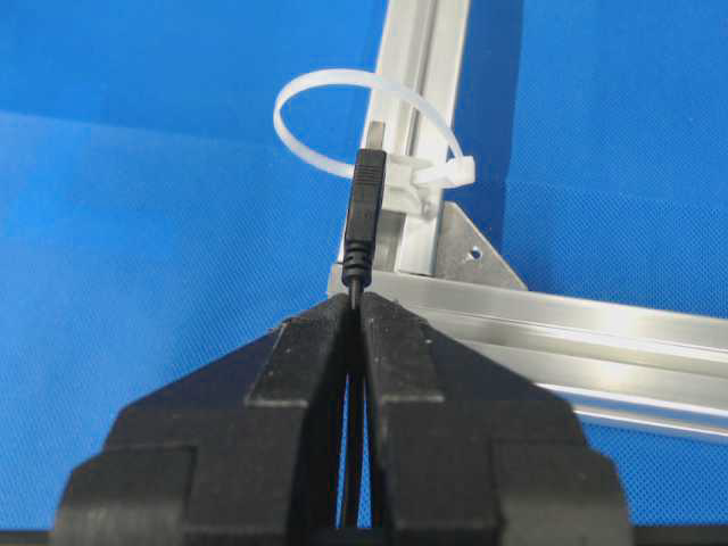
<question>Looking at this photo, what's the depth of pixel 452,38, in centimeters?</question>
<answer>26 cm</answer>
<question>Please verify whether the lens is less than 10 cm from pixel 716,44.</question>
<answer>Nope</answer>
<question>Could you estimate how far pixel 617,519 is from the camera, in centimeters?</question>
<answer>7 cm</answer>
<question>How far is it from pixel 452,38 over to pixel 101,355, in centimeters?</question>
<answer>16 cm</answer>
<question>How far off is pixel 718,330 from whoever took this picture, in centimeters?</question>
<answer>22 cm</answer>
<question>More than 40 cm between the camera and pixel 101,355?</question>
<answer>Nope</answer>
